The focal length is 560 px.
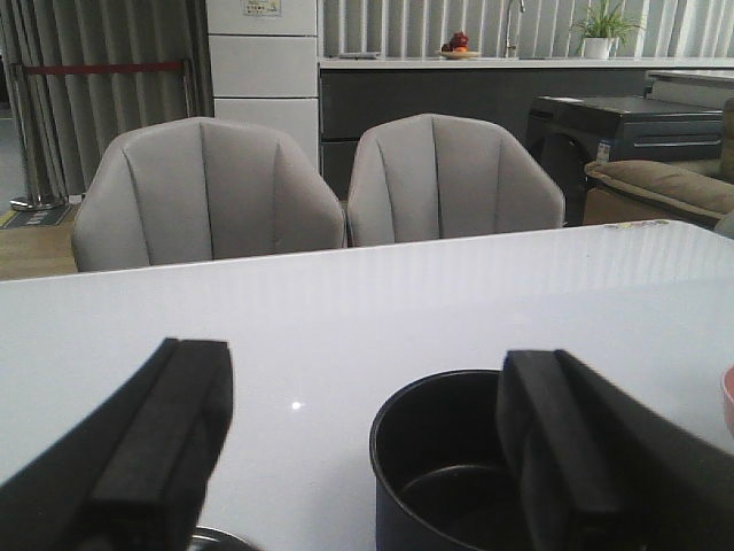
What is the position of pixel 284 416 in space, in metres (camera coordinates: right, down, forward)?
(-0.076, 0.152, 0.515)

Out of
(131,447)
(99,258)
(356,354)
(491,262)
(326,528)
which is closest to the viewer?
(131,447)

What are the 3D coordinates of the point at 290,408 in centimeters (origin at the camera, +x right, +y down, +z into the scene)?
(-7.2, 14.7, 52.6)

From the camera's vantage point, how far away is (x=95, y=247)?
0.957 meters

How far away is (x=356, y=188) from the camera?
114.2 centimetres

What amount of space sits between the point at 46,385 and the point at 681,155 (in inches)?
82.73

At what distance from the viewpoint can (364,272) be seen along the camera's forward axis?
0.832m

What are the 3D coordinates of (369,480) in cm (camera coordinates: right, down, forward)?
(0.2, 17.9, 44.1)

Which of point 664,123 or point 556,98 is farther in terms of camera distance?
point 556,98

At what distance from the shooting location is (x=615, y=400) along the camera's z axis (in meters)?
0.085

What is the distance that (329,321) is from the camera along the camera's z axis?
0.687m

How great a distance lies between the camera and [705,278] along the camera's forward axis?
0.831 metres

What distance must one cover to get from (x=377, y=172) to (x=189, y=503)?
111.2cm

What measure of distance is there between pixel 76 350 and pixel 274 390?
0.779 feet

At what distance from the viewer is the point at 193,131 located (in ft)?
3.681

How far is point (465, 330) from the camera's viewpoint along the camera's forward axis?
0.674 metres

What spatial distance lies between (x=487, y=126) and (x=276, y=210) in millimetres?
518

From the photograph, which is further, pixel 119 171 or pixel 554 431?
pixel 119 171

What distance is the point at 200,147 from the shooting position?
3.679 ft

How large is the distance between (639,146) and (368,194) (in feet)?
4.208

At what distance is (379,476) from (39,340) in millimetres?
486

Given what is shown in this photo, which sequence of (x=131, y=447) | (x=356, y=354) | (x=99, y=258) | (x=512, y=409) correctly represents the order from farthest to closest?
(x=99, y=258) → (x=356, y=354) → (x=512, y=409) → (x=131, y=447)

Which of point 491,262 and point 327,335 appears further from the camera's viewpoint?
point 491,262
